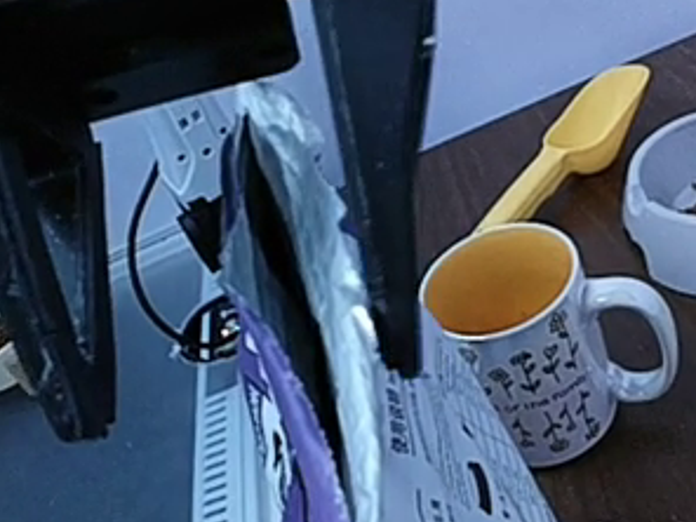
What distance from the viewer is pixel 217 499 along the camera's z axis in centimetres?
53.0

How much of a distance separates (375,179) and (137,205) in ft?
2.497

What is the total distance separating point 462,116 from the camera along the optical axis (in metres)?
0.823

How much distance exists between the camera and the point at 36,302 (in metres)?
0.123

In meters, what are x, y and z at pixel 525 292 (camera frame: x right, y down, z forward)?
(0.101, 0.018, 0.448)

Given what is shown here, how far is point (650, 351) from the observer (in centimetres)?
47.3

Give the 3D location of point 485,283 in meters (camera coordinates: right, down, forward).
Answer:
(0.078, 0.013, 0.450)

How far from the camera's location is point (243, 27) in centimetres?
15.9

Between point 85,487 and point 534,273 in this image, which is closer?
point 534,273

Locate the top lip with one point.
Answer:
(328,330)

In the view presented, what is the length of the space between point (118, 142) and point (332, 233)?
0.707 metres

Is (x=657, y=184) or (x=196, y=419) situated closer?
(x=657, y=184)

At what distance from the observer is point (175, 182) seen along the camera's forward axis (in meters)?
0.547

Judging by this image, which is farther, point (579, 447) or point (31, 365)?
point (579, 447)

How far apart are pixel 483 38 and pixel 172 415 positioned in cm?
47.1

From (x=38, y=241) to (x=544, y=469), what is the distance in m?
0.383

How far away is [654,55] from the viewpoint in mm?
751

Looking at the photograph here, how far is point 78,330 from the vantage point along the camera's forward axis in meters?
0.137
